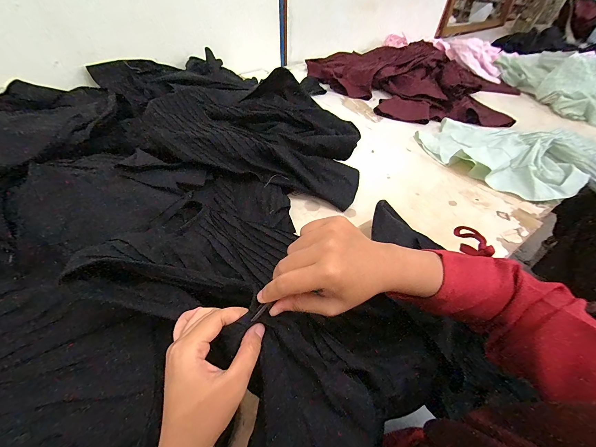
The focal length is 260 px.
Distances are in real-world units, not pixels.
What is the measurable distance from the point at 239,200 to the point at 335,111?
594mm

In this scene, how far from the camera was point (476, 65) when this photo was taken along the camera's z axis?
3.540 ft

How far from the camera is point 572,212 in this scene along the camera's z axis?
0.911 metres

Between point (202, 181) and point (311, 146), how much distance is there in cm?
26.1

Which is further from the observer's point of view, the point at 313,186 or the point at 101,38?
the point at 101,38

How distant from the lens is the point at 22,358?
283 millimetres

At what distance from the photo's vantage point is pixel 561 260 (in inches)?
42.82

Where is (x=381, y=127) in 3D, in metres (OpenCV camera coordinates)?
(0.271, -0.313, 0.839)

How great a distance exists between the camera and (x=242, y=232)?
1.478 ft

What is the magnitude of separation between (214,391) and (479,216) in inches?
24.03

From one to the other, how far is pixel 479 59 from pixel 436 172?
2.555ft

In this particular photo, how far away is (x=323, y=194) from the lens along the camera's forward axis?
0.566 metres

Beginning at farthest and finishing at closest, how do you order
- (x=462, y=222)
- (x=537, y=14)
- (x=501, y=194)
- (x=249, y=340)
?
1. (x=537, y=14)
2. (x=501, y=194)
3. (x=462, y=222)
4. (x=249, y=340)

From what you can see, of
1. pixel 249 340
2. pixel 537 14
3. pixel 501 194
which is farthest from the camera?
pixel 537 14

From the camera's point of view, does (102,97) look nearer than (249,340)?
No

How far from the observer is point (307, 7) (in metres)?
1.092

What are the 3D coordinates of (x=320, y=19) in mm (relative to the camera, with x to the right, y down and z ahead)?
(101, -899, 1136)

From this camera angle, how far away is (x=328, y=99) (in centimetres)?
99.7

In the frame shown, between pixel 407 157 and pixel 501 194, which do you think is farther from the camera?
pixel 407 157

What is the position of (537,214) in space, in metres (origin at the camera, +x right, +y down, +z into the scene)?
(0.539, -0.020, 0.581)

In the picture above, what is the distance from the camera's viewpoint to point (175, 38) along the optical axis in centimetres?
92.9

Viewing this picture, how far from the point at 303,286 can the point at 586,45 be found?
6.843 ft

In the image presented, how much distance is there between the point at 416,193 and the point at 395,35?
1.136m
